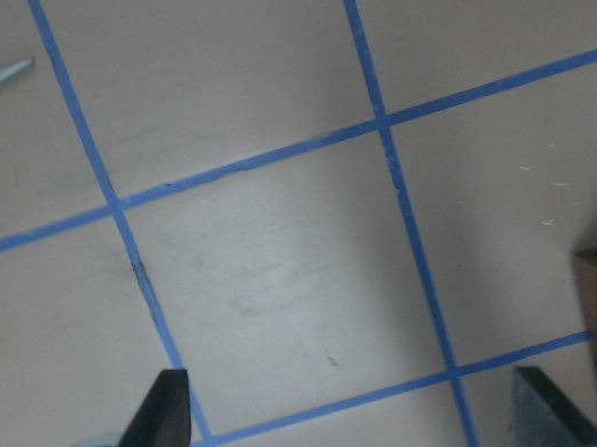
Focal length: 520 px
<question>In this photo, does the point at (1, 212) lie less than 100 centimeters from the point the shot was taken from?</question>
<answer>Yep</answer>
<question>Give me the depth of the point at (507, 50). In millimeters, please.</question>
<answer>423 millimeters</answer>
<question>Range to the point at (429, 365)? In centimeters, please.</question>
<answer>46.8 centimeters</answer>
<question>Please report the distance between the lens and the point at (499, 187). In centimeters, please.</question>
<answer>44.1 centimeters</answer>
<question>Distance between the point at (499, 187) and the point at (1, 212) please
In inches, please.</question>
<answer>16.8 inches</answer>
